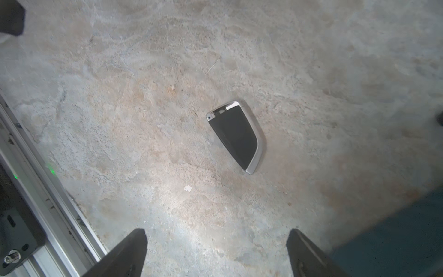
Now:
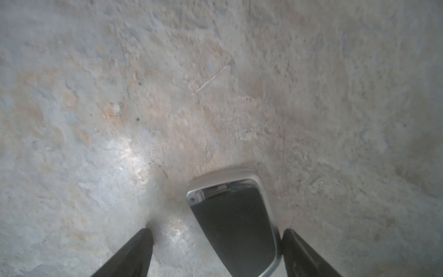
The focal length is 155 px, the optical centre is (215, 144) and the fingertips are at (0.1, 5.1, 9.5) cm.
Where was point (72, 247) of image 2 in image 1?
[153, 161]
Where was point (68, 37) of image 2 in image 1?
[154, 63]
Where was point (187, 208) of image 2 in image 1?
[208, 131]
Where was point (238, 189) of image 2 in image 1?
[230, 108]
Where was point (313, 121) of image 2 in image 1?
[265, 75]
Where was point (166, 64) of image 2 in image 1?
[192, 64]
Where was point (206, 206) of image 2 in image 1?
[216, 120]
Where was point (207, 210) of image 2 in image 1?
[217, 121]
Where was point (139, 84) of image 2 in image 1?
[181, 75]
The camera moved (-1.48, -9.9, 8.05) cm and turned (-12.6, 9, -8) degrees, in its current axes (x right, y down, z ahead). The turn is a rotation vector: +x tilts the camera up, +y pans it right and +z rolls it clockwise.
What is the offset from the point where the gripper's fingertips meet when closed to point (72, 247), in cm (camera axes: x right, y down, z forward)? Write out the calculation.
Match in image 1: (153, 161)
Lens distortion: small
Corrected for the turn = (153, 161) rotated by (12.6, -9, 8) degrees = (123, 115)
Shift in y = 115 - 247 = -132 px
Pixels from centre = 115 - 144 = -29 px
Depth = (focal length * move down - pixels from centre * move ahead) / shift = (155 * (-9.9) - (-29) * 8.05) / (-132) = (-1534.5 - (-233.45)) / (-132) = -1301.05 / (-132) = 9.9 cm
Right of the camera: about -9.1 cm
Down from the camera: about 6.1 cm
From the fingertips = (right, down, depth) - fingertips = (-9.1, 6.1, 9.9) - (0.1, 5.1, 9.5) = (-9.2, 1.0, 0.4) cm
Would closing now pinch that exact spot? no
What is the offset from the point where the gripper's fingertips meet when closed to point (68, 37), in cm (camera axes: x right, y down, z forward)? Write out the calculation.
Match in image 1: (154, 63)
Lens distortion: small
Corrected for the turn = (154, 63) rotated by (12.6, -9, 8) degrees = (128, -9)
Shift in x = 128 - 68 = 60 px
Pixels from centre = 128 - 215 = -87 px
Depth = (focal length * move right - pixels from centre * move ahead) / shift = (155 * (-1.48) - (-87) * 8.05) / 60 = (-229.4 - (-700.35)) / 60 = 470.95 / 60 = 7.8 cm
Right of the camera: about -7.4 cm
Down from the camera: about -5.1 cm
From the fingertips = (right, down, depth) - fingertips = (-7.4, -5.1, 7.8) - (0.1, 5.1, 9.5) = (-7.5, -10.2, -1.7) cm
Would closing now pinch that exact spot? no
